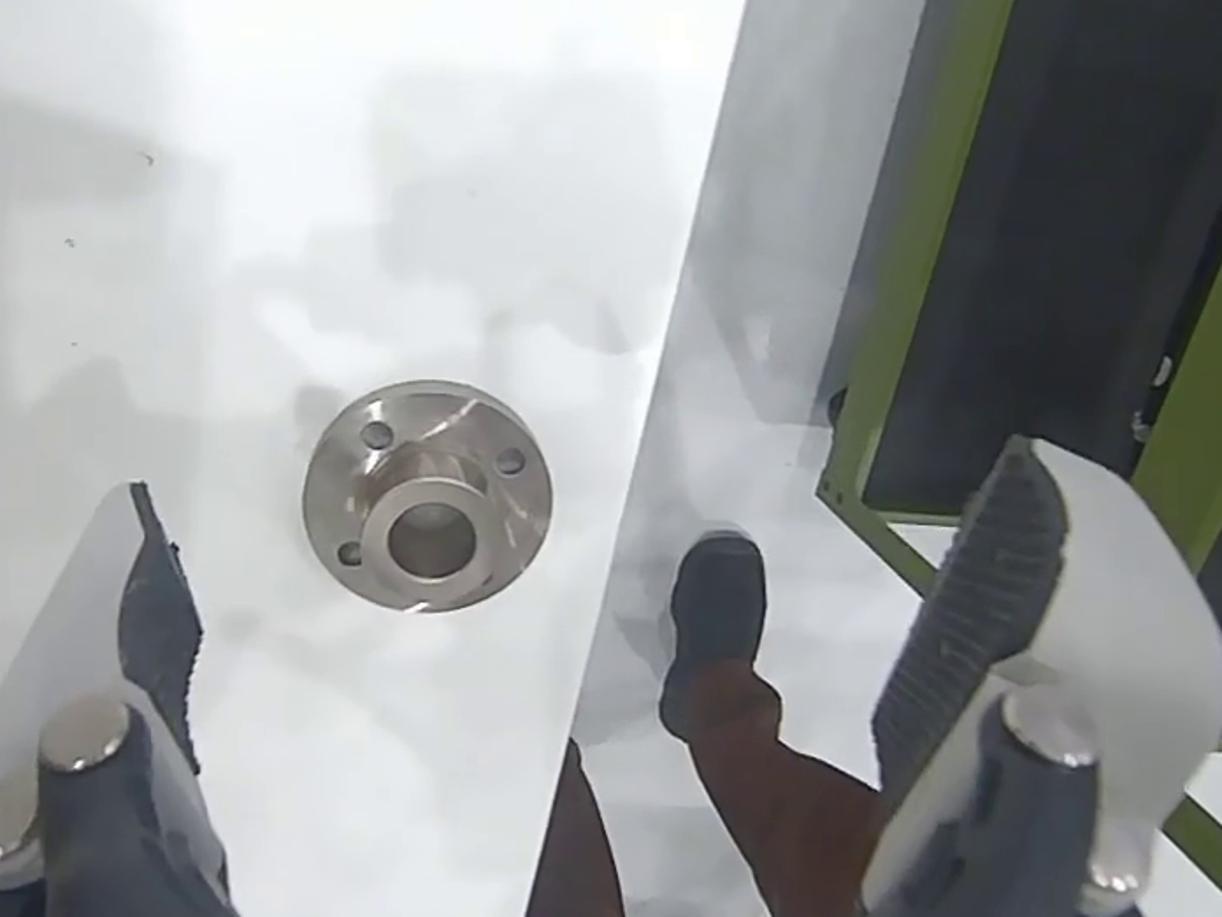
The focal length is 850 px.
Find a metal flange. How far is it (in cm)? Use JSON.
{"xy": [425, 487], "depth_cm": 17.4}
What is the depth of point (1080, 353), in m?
0.766
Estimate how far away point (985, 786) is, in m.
0.074
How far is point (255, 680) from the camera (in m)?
0.207
